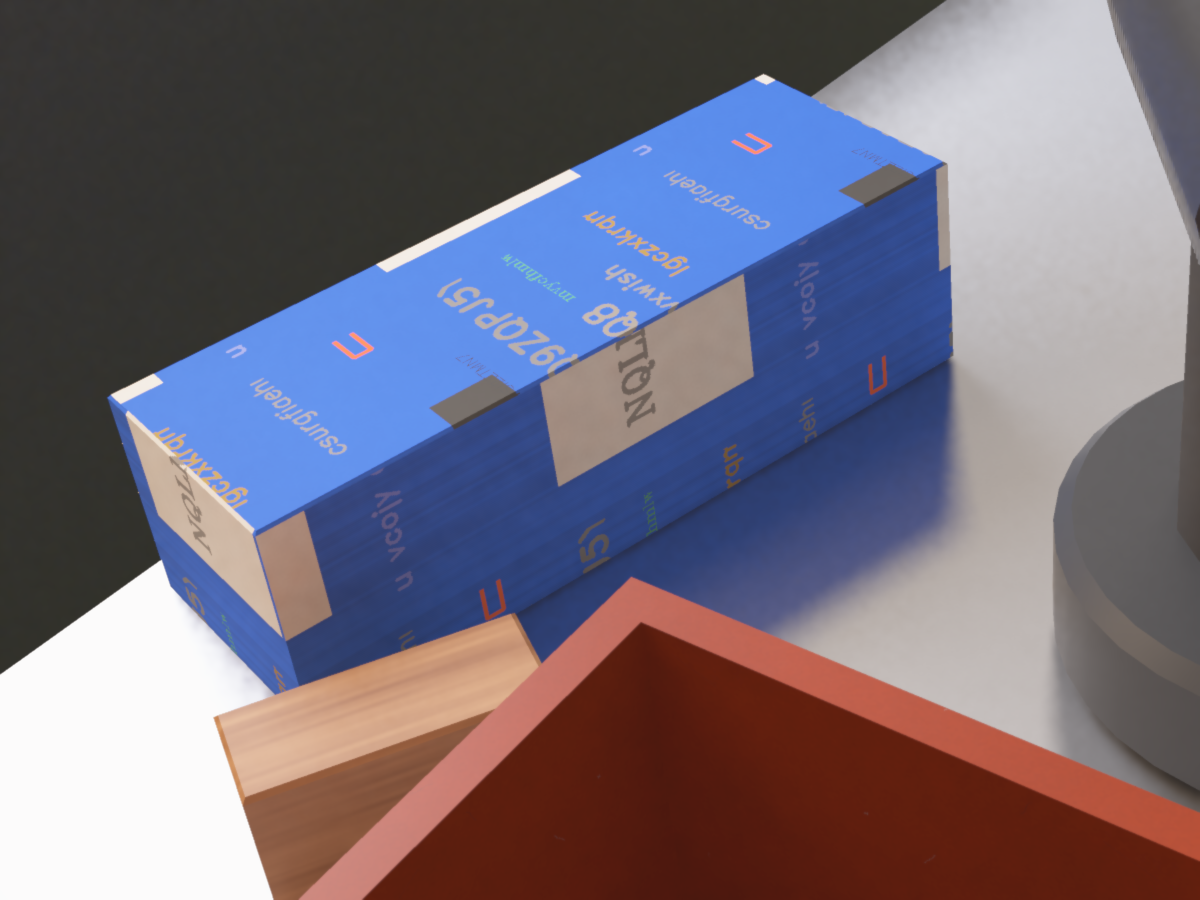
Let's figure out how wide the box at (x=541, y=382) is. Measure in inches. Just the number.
3.7
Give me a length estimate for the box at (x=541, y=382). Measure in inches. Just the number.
8.8
